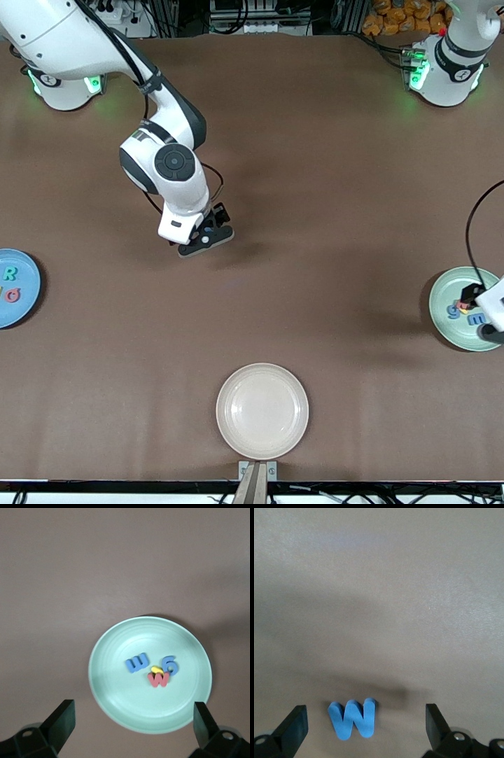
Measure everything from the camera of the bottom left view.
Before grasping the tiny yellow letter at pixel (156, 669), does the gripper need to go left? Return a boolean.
False
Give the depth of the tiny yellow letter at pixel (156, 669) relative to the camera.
33.5 cm
